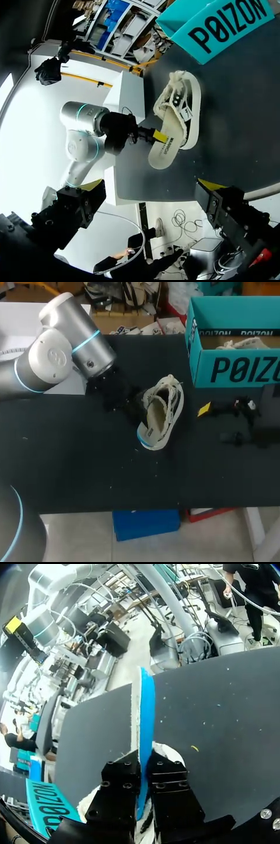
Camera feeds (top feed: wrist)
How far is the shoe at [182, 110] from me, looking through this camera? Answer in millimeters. approx. 300 mm
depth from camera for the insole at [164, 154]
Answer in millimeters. approx. 309 mm
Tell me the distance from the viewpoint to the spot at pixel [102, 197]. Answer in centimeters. approx. 10.6 cm
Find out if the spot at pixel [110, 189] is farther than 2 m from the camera no
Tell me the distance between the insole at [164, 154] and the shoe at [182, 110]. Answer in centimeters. approx. 12.4 cm
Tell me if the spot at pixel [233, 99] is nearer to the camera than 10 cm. no
